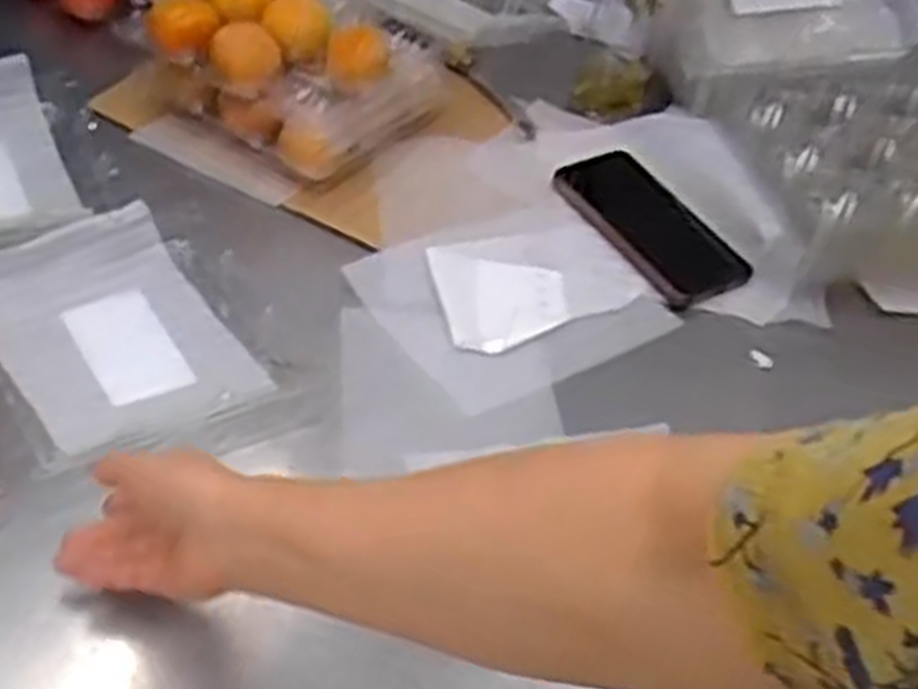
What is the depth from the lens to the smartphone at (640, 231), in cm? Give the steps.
Edges: (582, 159), (719, 295)
Physical span across the view ≈ 15.3 cm
Apparent span = √((719 - 582)² + (295 - 159)²) = 193 px
Focal length ≈ 1070 px
Distance from the camera = focal length · physical span / apparent span = 1070 · 15.3 / 193 = 84.8 cm
